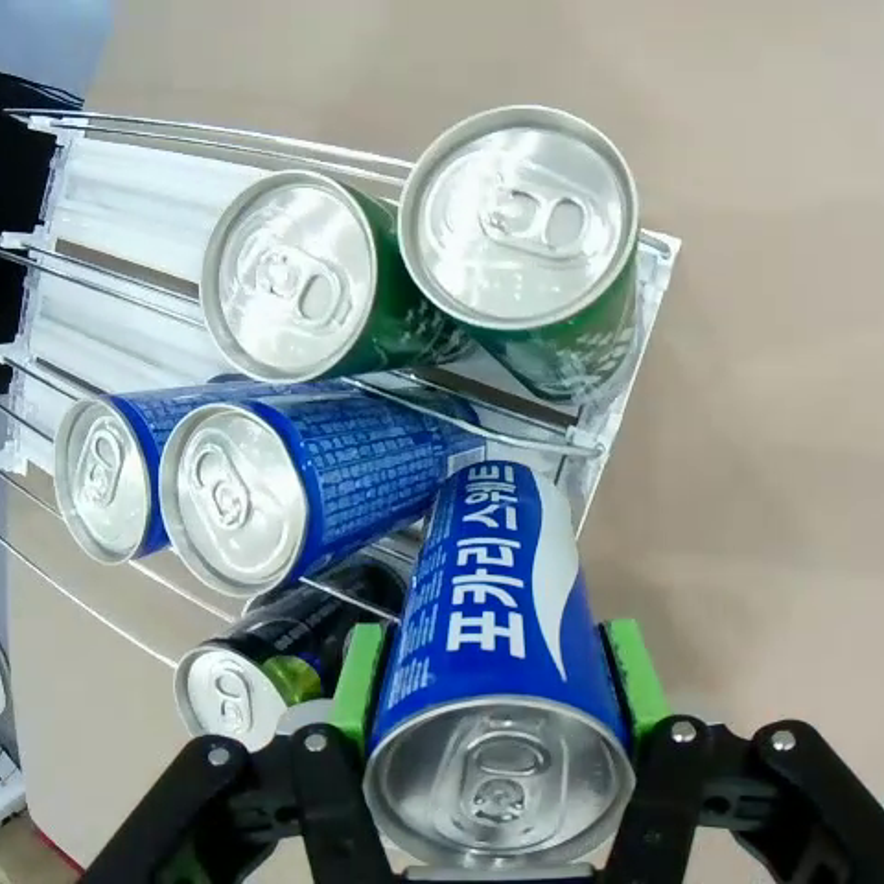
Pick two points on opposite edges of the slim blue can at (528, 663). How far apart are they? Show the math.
Real span ≈ 4.2 cm
Opposite edges: (389, 663), (606, 663)
Span in the image = 606 − 389 = 217 px
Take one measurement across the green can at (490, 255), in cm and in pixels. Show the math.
Real span ≈ 5.0 cm
Opposite edges: (402, 255), (636, 255)
Span in the image = 636 − 402 = 234 px
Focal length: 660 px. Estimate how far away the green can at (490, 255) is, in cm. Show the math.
Depth = focal length × real span / span in the image = 660 × 5.0 / 234 = 14.1 cm
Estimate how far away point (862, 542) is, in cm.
26.3
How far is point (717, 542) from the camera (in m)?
0.279
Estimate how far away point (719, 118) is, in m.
0.248
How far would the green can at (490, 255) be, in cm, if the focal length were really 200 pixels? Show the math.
Depth = focal length × real span / span in the image = 200 × 5.0 / 234 = 4.3 cm
